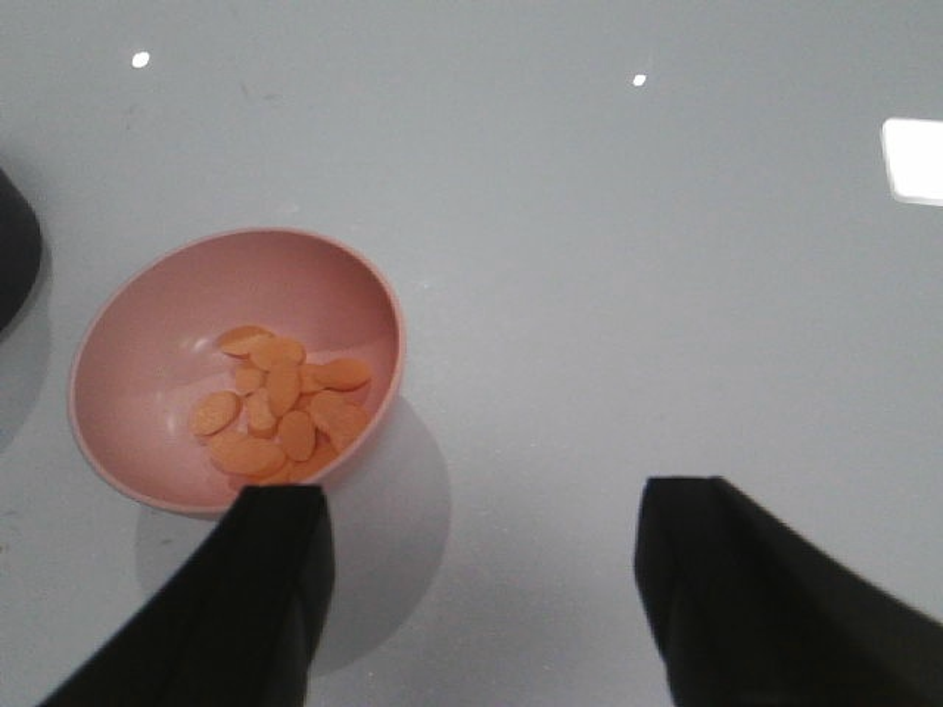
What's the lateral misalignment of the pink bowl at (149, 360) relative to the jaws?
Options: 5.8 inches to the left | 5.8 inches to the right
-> 5.8 inches to the left
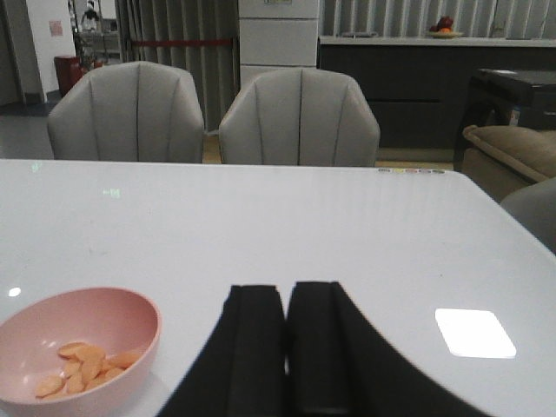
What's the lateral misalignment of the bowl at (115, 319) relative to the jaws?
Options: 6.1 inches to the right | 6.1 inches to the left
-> 6.1 inches to the left
